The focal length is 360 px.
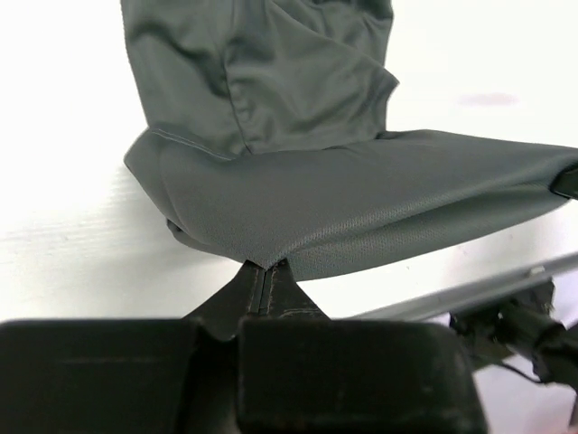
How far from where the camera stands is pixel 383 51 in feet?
1.049

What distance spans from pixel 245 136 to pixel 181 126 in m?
0.050

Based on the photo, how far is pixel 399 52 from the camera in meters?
0.330

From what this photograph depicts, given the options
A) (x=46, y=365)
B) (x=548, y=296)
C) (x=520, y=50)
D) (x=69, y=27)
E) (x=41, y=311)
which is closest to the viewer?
(x=46, y=365)

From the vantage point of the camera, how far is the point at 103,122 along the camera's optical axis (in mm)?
251

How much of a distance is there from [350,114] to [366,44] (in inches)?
2.38

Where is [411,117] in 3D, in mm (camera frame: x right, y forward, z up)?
(129, 353, 103)

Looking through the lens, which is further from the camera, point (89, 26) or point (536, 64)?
point (536, 64)

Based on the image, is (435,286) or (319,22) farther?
(435,286)

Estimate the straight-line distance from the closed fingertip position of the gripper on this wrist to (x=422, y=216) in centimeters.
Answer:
7.6

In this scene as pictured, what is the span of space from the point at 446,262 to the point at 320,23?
0.993ft

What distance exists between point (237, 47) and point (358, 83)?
0.113m

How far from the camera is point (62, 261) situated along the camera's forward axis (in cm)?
26.4

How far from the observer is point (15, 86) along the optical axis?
0.227 meters

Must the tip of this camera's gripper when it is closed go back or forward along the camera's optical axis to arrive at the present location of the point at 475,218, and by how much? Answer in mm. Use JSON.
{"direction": "forward", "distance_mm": 34}

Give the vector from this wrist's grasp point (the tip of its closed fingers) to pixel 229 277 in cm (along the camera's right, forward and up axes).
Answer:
(-4.2, 17.1, -3.4)

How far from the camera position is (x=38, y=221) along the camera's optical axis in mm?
251

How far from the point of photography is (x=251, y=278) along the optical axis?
0.110 m

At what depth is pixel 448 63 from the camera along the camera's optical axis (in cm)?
35.5

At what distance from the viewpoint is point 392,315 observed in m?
0.412

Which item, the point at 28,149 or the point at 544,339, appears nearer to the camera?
the point at 28,149

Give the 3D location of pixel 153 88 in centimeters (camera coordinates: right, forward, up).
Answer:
(-9.4, 25.7, 9.6)

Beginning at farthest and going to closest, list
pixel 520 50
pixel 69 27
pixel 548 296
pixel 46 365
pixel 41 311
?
pixel 548 296 → pixel 520 50 → pixel 41 311 → pixel 69 27 → pixel 46 365

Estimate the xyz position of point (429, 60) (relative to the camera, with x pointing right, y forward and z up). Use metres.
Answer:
(0.145, 0.345, 0.157)

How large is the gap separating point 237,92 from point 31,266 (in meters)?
0.200

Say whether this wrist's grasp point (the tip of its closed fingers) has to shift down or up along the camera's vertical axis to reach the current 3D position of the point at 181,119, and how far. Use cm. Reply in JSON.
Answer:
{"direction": "up", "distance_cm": 9.2}

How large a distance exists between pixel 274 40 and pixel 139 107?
11.6 centimetres
